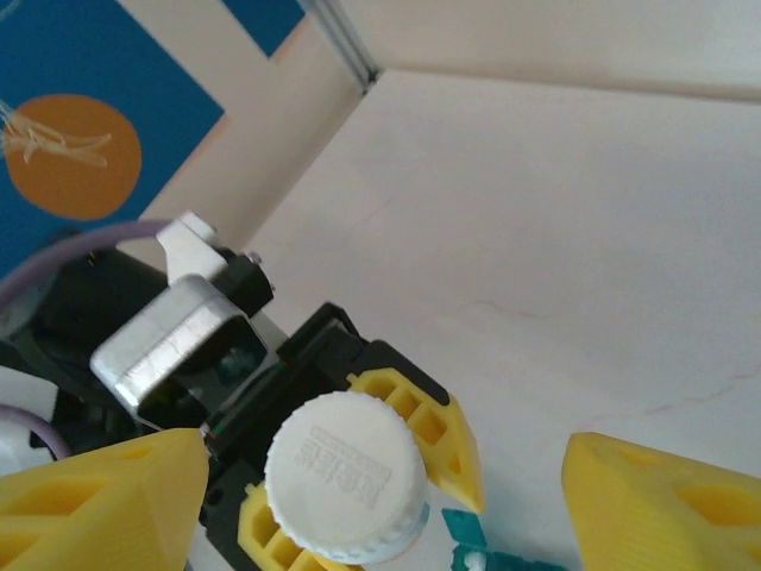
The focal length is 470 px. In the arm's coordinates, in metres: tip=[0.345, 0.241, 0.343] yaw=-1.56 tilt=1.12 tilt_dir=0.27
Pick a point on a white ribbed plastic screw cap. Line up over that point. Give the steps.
White ribbed plastic screw cap: at (345, 476)
Where the gripper would land: (596, 557)
Offset right in the picture ≈ -0.021 m
Offset up in the picture ≈ 0.000 m
Picture right, in the arm's axes = (cos(yaw), sin(yaw)) = (cos(-1.56), sin(-1.56)) = (0.011, -1.000)
Picture up, in the arm's axes = (-sin(yaw), cos(yaw)) = (1.000, 0.011)
Move = offset right · picture right + offset up · picture up = -0.021 · (0.011, -1.000) + 0.000 · (1.000, 0.011) = (0.000, 0.021) m
Goal = tip + move = (0.345, 0.241) + (0.000, 0.021) = (0.345, 0.262) m
Length of the move = √(0.000² + 0.021²) = 0.021 m
Lined up before moving (within 0.02 m)? 0.021 ≥ 0.02, so no
